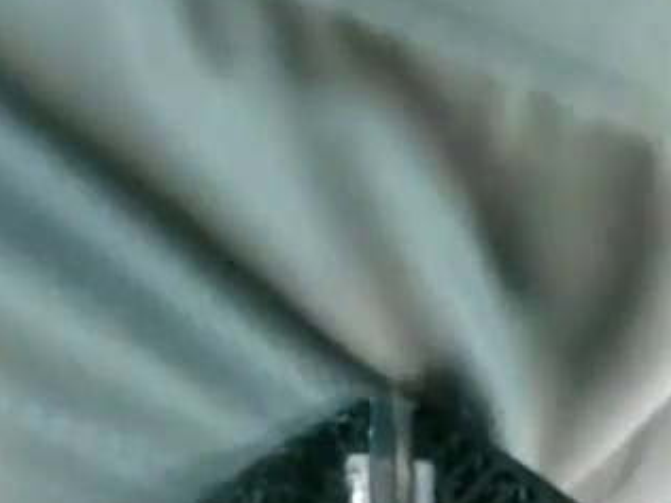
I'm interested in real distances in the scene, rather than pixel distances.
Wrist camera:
Question: I'm wondering how far the point at (489, 323) is from the point at (207, 98).
Answer: around 4.2 centimeters

Question: How far from the camera would you say the point at (151, 136) is?
Answer: around 11.3 centimeters

Question: depth from camera for the point at (1, 77)
Answer: around 11.4 centimeters

Question: Distance from camera to the point at (440, 385): does it exceed 15 centimeters?
Answer: no

Question: What is the Euclidean distance between the point at (151, 136) and the point at (306, 39)?
Answer: around 2.1 centimeters

Question: What is the Euclidean distance between the point at (487, 28) and the point at (1, 77)?
Answer: around 5.5 centimeters

Question: Would you say the point at (489, 323) lies more than 30 centimeters from where the camera is?
Answer: no

Question: How far does the point at (487, 28) lie from the point of view of this shot?
Answer: around 10.2 centimeters

